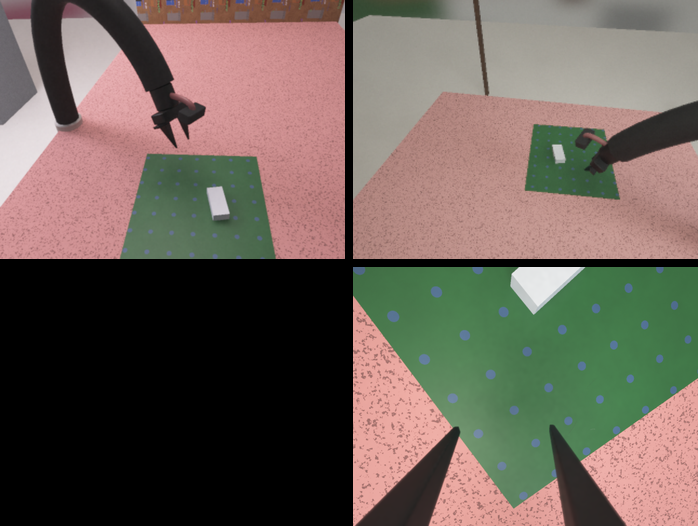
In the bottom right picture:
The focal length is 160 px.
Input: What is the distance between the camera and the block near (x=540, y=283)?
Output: Roughly 149 mm from the viewpoint.
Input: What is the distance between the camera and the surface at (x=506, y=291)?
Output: Roughly 163 mm from the viewpoint.
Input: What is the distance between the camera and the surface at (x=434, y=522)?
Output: Roughly 177 mm from the viewpoint.
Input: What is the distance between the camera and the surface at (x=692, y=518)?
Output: Roughly 235 mm from the viewpoint.
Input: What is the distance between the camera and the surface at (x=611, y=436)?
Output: Roughly 199 mm from the viewpoint.
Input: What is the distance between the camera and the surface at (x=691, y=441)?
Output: Roughly 220 mm from the viewpoint.
